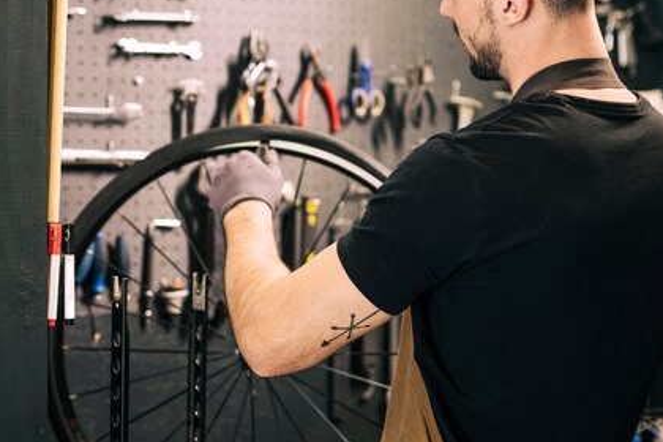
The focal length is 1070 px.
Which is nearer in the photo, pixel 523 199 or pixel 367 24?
pixel 523 199

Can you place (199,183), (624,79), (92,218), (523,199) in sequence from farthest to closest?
(624,79)
(199,183)
(92,218)
(523,199)

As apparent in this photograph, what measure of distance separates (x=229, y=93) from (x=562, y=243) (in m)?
2.31

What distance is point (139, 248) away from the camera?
3.47 metres

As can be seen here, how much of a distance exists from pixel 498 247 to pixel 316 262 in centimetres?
27

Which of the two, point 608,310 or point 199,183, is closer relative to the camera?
point 608,310

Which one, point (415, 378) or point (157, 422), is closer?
point (415, 378)

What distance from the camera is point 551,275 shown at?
1.44 metres

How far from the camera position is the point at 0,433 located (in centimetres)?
147

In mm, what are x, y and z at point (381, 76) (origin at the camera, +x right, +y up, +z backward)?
(181, 527, -3888)

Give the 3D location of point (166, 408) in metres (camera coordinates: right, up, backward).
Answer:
(-0.55, -0.62, -3.59)

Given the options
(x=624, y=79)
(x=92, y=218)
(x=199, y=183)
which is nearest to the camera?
(x=92, y=218)

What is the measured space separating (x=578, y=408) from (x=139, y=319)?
2278 mm

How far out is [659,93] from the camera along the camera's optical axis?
432 cm

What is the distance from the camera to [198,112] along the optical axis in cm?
355

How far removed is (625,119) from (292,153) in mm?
1235

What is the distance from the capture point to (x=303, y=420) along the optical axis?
3.81 m

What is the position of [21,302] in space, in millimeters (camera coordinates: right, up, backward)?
(-425, -111, -1485)

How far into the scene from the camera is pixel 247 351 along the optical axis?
163 centimetres

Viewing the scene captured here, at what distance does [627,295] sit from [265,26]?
2400 mm

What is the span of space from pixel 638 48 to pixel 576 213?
3.30 meters

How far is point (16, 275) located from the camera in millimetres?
1481

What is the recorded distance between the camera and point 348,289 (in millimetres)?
1486
